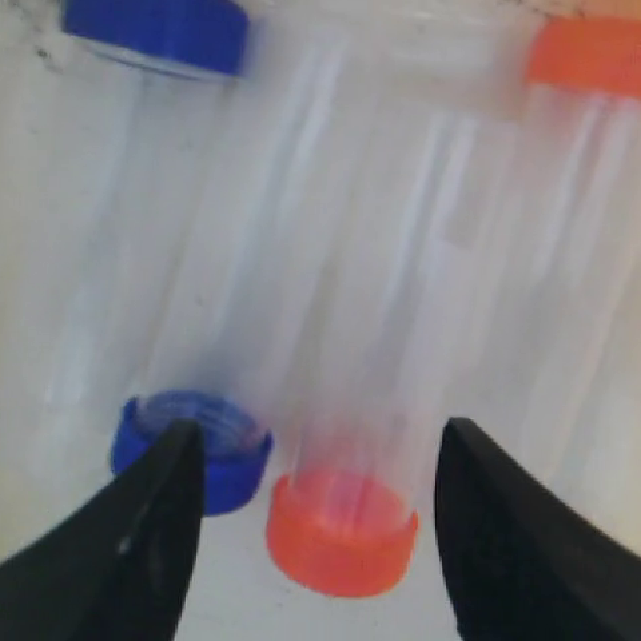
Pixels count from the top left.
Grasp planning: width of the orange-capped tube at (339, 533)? approximately 3.4 centimetres
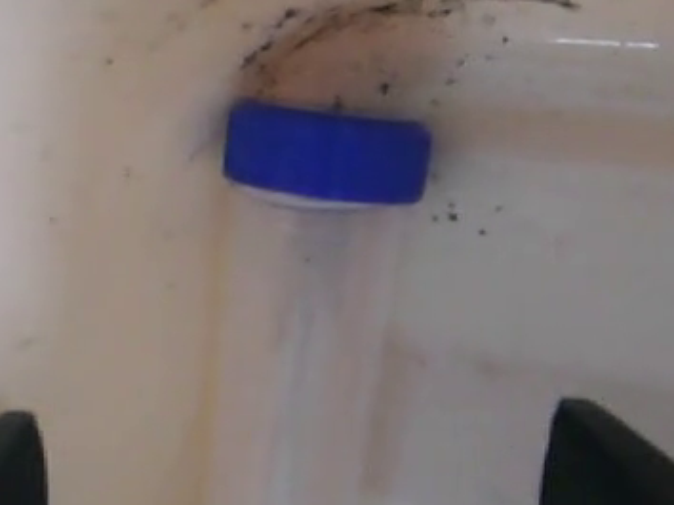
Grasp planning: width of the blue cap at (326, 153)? approximately 1.3 centimetres
